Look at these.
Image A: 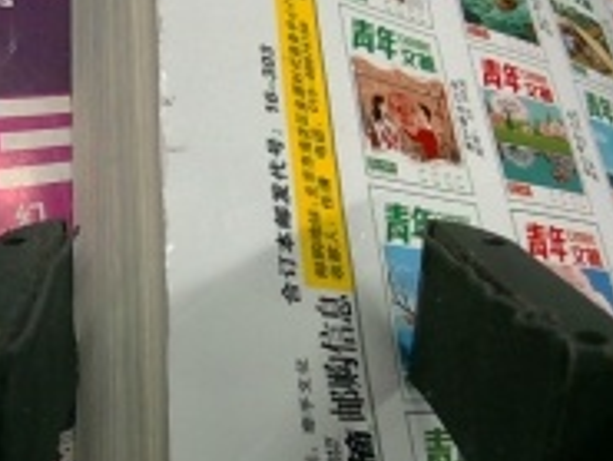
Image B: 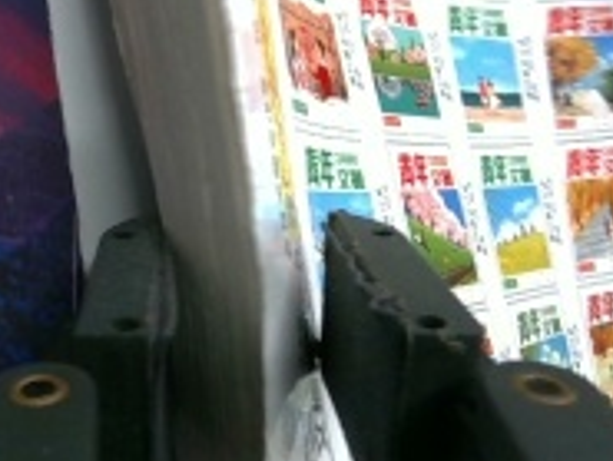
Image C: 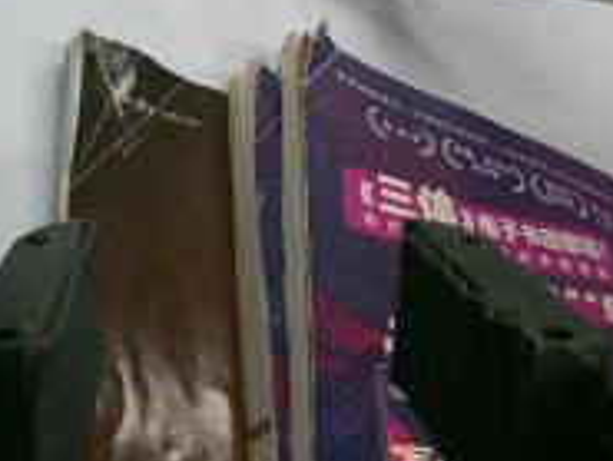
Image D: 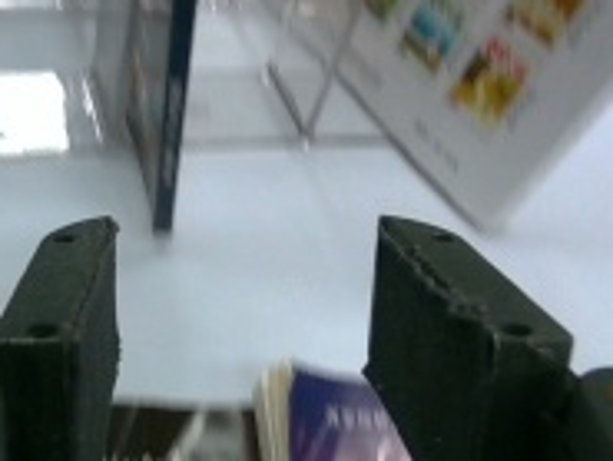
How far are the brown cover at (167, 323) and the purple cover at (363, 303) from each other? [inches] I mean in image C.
2.2

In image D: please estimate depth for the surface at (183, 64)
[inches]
7.5

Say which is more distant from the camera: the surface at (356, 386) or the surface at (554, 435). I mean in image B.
surface at (356, 386)

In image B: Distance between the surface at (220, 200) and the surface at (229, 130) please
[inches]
0.4

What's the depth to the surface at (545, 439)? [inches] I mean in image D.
3.0

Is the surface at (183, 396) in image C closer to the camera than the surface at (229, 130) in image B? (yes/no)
no

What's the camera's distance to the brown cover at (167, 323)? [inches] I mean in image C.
7.5

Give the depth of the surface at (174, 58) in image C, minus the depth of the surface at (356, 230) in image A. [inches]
5.7

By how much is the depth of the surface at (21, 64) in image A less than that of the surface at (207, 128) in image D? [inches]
6.9

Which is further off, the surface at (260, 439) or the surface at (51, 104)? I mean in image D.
surface at (51, 104)

